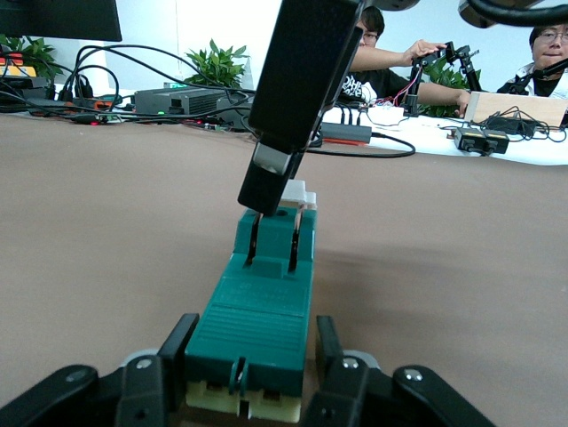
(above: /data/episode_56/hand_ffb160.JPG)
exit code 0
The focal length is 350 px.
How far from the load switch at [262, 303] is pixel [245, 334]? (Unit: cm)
2.0 cm
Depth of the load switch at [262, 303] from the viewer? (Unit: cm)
14.8 cm
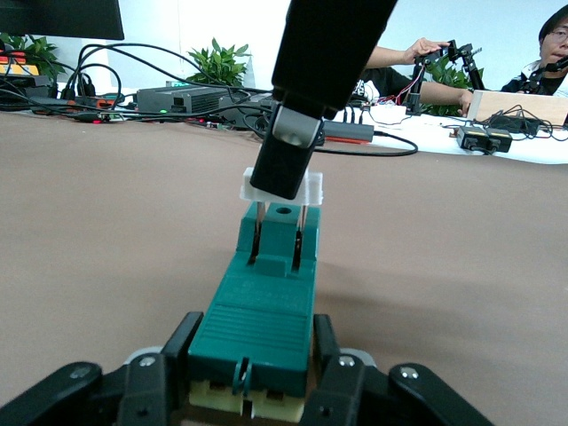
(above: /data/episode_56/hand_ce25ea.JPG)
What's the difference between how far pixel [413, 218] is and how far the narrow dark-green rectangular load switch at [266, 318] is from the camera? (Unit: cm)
18.2 cm
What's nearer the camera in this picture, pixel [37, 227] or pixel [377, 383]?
Pixel [377, 383]
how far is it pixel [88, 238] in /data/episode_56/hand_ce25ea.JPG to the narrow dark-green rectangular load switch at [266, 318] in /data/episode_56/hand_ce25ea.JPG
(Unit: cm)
17.6 cm
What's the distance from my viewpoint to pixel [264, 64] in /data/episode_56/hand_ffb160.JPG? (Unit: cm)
14.5 cm
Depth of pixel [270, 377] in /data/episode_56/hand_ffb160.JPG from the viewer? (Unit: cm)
11.9 cm
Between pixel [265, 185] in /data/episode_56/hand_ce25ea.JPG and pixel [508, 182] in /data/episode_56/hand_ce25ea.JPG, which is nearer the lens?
Pixel [265, 185] in /data/episode_56/hand_ce25ea.JPG
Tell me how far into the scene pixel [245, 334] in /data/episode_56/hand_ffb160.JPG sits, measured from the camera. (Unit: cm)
13.0 cm
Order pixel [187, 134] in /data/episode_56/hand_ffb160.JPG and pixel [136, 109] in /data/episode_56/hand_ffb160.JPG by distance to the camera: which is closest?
Pixel [187, 134] in /data/episode_56/hand_ffb160.JPG
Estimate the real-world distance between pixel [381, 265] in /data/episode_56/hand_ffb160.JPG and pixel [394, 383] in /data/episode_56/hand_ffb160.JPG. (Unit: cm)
14.1 cm
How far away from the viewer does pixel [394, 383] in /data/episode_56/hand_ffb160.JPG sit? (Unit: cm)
10.7 cm
